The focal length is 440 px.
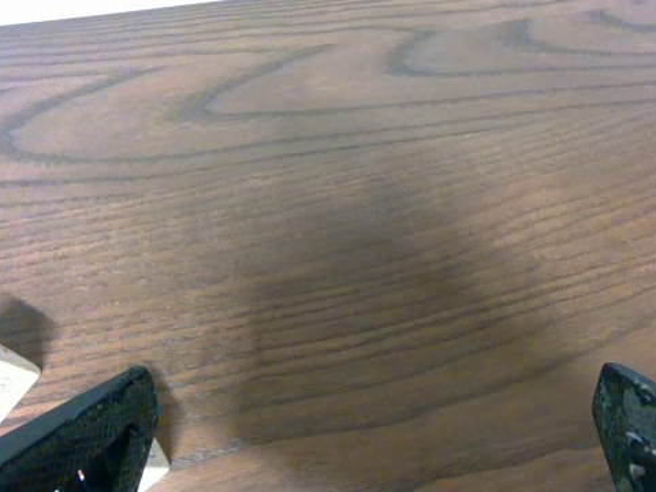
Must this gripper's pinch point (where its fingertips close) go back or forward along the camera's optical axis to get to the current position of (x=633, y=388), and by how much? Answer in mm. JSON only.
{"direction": "back", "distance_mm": 17}

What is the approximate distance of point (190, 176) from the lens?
0.829 ft

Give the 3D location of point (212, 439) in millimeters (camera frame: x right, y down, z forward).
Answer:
(-47, 80, 187)

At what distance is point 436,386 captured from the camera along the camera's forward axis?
0.194 meters

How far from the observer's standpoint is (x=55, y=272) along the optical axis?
226 millimetres

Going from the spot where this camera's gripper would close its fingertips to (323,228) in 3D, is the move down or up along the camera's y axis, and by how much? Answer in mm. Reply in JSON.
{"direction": "up", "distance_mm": 43}

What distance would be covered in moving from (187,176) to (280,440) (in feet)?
0.486

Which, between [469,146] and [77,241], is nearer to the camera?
[77,241]

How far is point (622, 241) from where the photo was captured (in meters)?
0.226

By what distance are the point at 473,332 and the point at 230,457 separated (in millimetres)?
119

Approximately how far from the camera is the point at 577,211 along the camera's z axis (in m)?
0.236

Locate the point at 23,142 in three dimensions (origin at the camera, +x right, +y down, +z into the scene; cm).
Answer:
(-17.2, -5.9, 26.6)

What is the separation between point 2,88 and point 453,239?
28.8 centimetres

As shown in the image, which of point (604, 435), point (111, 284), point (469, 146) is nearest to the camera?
point (604, 435)

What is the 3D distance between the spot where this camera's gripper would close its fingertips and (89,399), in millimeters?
52

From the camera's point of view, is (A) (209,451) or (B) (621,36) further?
(B) (621,36)

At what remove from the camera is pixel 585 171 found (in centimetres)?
24.9

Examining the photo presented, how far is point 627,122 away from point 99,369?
12.93 inches

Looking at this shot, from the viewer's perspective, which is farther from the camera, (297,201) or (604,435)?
(297,201)

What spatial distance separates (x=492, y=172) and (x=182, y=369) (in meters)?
0.193

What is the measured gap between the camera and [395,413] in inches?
7.46

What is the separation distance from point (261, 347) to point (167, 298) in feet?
0.172

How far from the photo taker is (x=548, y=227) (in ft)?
0.759

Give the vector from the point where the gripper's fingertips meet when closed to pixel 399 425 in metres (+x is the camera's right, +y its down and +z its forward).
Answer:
(0.023, 0.042, 0.092)

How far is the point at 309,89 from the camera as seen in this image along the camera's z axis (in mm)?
284

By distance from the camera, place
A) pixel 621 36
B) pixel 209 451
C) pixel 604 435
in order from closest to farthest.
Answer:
pixel 604 435
pixel 209 451
pixel 621 36

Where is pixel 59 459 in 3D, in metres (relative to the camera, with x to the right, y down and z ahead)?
(-0.041, 0.033, 0.072)
